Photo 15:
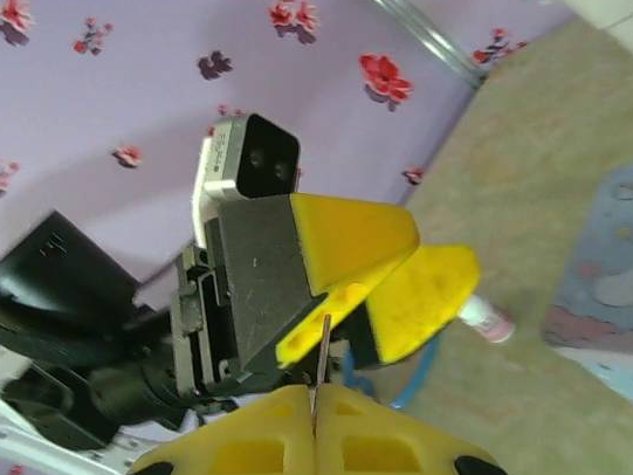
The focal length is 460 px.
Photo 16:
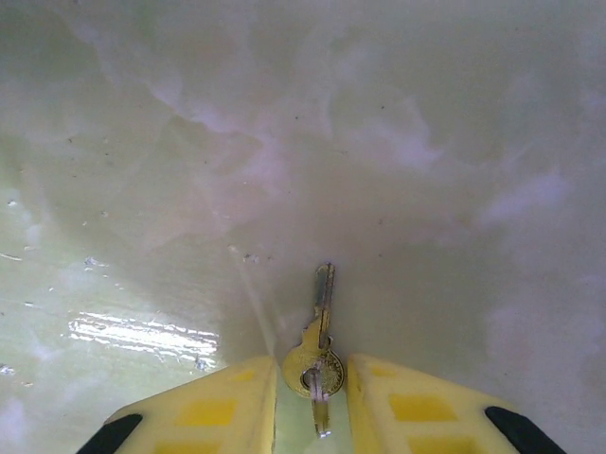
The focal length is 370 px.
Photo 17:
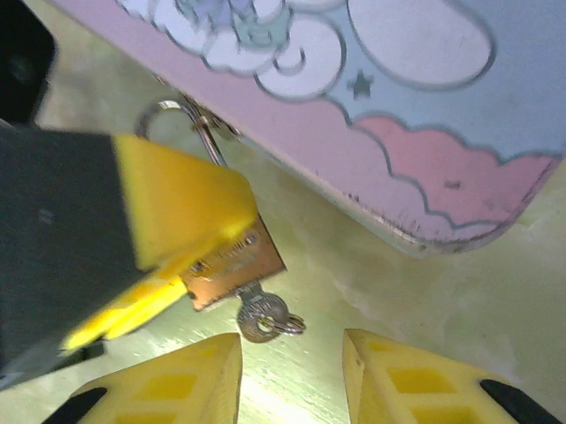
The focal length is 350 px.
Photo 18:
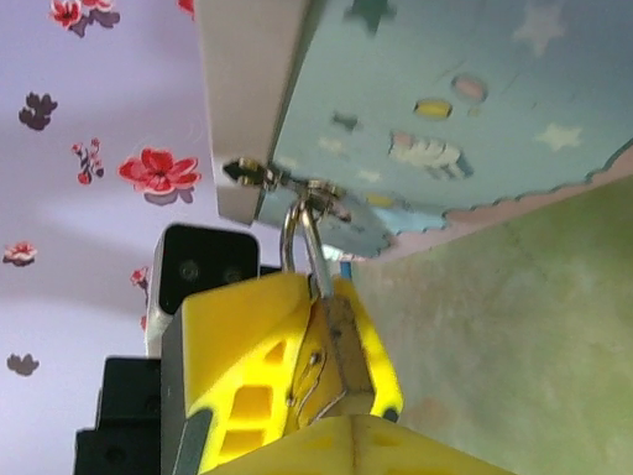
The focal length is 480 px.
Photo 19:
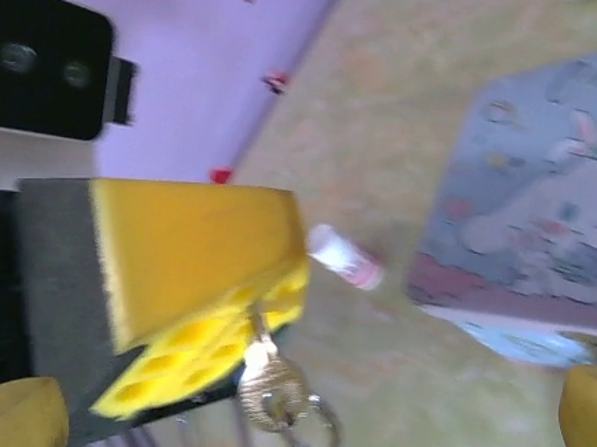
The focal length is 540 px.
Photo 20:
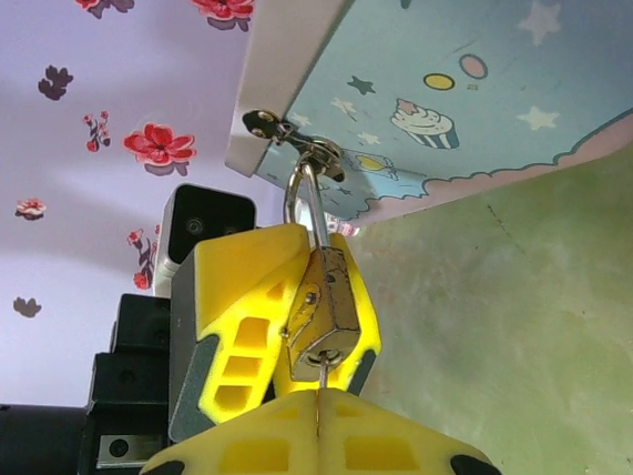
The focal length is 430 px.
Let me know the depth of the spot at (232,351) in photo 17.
81 mm
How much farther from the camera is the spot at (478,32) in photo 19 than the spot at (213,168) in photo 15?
230 mm
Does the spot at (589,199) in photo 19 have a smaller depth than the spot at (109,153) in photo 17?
No
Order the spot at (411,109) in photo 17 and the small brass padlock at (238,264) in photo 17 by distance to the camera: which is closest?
The spot at (411,109) in photo 17
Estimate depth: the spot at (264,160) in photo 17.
161 mm
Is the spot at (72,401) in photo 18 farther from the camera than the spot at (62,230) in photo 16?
Yes
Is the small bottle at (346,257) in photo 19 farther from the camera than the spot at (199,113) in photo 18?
No
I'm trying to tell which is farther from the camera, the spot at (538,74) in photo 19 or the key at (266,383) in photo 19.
The spot at (538,74) in photo 19
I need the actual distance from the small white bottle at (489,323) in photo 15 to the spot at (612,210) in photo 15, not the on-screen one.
146 mm
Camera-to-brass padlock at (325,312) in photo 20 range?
105 mm
